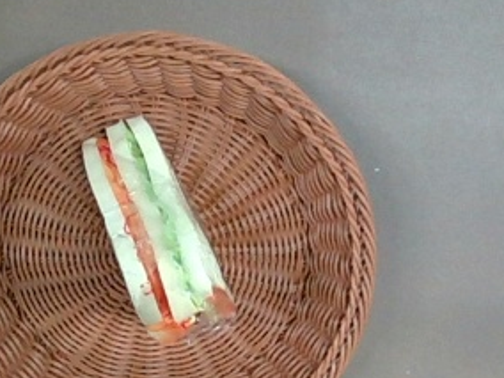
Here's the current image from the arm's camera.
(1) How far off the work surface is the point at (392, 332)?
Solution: About 0.0cm
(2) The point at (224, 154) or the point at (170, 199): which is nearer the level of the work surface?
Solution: The point at (224, 154)
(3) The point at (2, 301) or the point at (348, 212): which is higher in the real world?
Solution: The point at (348, 212)
